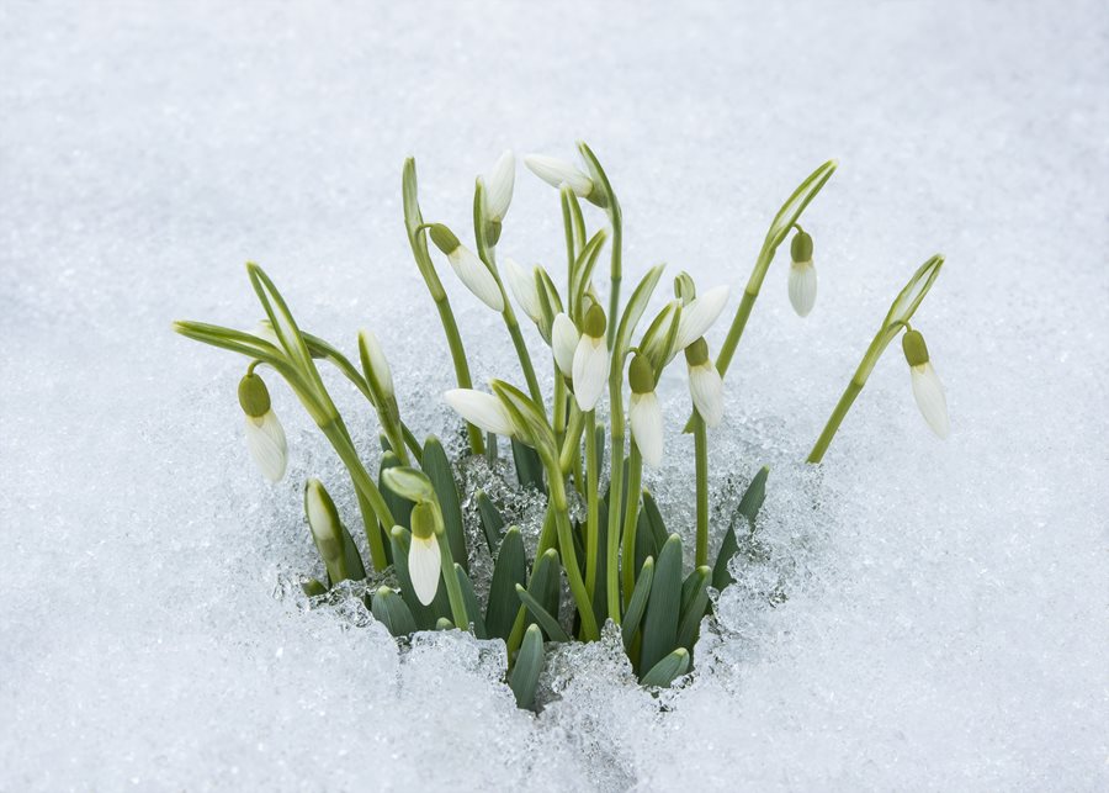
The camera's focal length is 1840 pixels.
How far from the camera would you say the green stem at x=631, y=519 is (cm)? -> approx. 42.4 centimetres
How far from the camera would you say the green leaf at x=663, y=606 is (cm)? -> approx. 43.8 centimetres
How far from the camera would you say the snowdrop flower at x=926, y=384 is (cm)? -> approx. 40.6 centimetres
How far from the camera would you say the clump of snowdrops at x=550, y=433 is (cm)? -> approx. 39.6 centimetres
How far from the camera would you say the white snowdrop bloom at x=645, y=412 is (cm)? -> approx. 37.6 centimetres
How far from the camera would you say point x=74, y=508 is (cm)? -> approx. 47.7 centimetres
